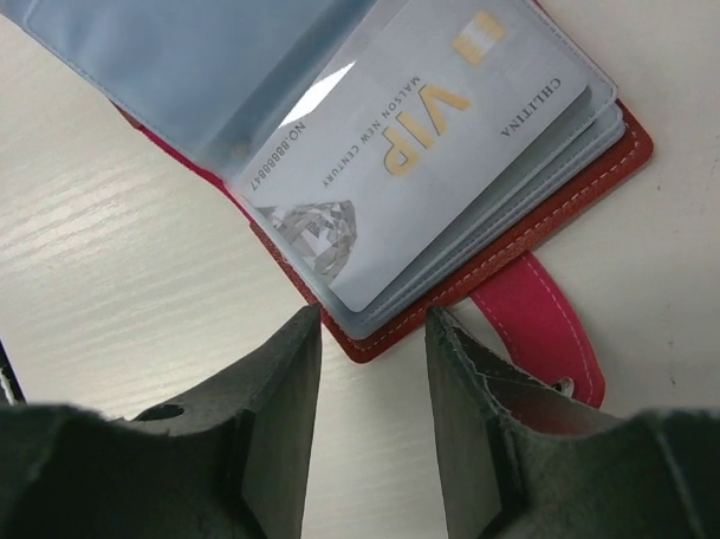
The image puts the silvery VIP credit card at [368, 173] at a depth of fourteen centimetres.
